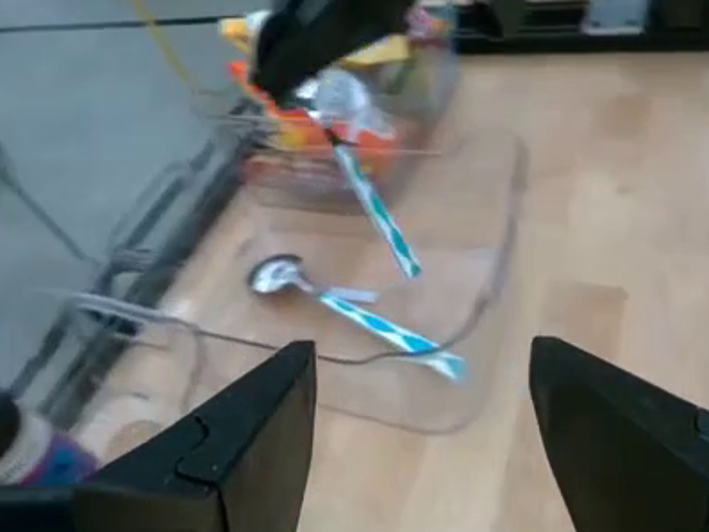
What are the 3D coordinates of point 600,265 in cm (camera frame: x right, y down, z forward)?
(16.9, -0.1, 39.3)

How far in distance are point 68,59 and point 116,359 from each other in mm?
3250

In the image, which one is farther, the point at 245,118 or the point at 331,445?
the point at 245,118

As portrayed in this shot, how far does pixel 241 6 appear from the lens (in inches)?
117.57

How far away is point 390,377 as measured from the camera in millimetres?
381

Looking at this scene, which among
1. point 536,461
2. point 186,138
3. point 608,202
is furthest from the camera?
point 186,138

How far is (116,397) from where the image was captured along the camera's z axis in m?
0.43

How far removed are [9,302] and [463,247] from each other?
6.318 feet

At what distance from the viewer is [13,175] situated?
246.1 centimetres

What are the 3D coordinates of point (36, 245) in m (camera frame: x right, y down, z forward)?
(-1.143, -0.075, 2.090)

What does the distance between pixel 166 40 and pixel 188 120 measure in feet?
2.80

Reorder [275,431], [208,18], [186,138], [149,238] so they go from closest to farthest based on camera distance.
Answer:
[275,431] < [149,238] < [186,138] < [208,18]

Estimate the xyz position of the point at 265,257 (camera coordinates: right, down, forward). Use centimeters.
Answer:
(-7.4, -0.7, 48.4)

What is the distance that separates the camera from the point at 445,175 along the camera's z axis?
0.49 meters

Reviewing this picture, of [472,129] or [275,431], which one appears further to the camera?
[472,129]

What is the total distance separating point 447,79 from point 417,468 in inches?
14.61

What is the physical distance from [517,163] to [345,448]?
0.893 feet

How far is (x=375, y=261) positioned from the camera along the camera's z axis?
1.476 feet

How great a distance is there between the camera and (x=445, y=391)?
0.36 m

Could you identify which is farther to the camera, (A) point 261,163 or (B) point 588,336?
(A) point 261,163

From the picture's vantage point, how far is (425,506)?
321 mm

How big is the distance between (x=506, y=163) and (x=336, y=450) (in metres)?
0.27

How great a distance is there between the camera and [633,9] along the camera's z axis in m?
0.54
